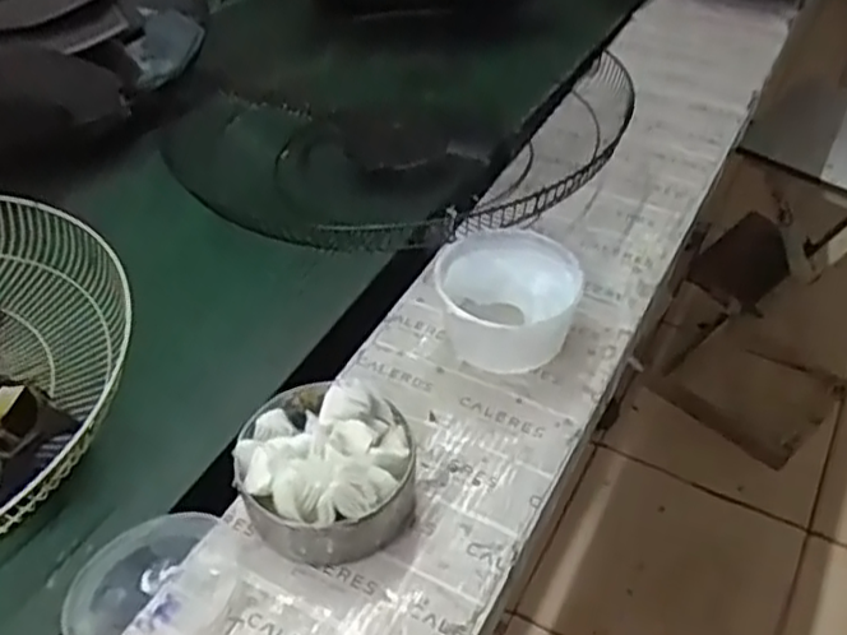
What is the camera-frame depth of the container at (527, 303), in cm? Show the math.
Opposite edges: (434, 287), (584, 287)
True size across the line of sight: about 12.2 cm
Apparent size = 584 - 434 = 150 px
Focal length: about 850 px
Distance from the camera = focal length * true size / apparent size = 850 * 12.2 / 150 = 69.1 cm
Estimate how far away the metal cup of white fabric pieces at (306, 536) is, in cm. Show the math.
Opposite edges: (326, 380), (326, 566)
True size across the line of sight: about 12.6 cm
Apparent size = 566 - 380 = 186 px
Distance from the camera = focal length * true size / apparent size = 850 * 12.6 / 186 = 57.6 cm
